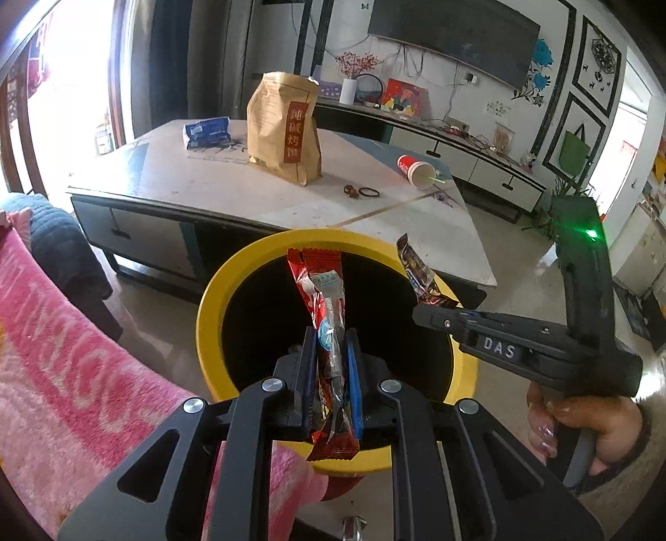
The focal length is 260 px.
Seen from the camera, the surface at (135, 368) lies at a depth of 4.7 in.
Seen from the camera, the brown paper bag at pixel (284, 127) lies at a depth of 18.1 in.
Seen from the camera, the surface at (339, 120) lies at a depth of 57.4 in.
Seen from the camera, the surface at (462, 355) lies at a depth of 8.8 in.
Seen from the camera, the surface at (167, 100) lies at a depth of 44.9 in.
Seen from the camera, the surface at (375, 99) lies at a depth of 62.4 in.
Between the surface at (359, 122) and the surface at (363, 332), the object deeper in the scene is the surface at (359, 122).
